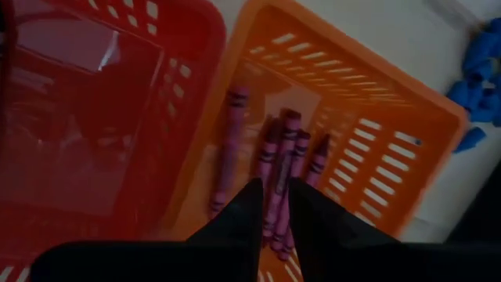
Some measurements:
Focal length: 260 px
Q1. If the camera pans left, will the orange basket at pixel (391, 117) drift toward the middle of the frame?
A1. no

Q2. If the red basket at pixel (118, 94) were shoved to the left across the picture, would it head toward the edge or the middle?
A2. the edge

Q3. If this photo were printed as a transparency, would the orange basket at pixel (391, 117) appear on the left or right when viewed face-down?
A3. left

